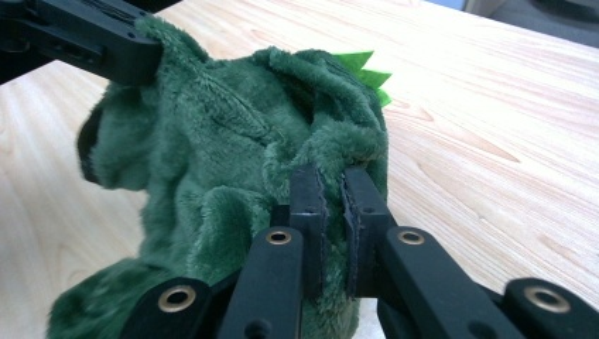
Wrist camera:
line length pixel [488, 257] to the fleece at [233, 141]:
7 inches.
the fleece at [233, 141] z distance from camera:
4 inches.
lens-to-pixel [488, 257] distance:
7 inches.
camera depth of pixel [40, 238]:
9 inches.
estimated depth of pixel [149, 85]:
5 inches.
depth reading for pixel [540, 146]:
9 inches.
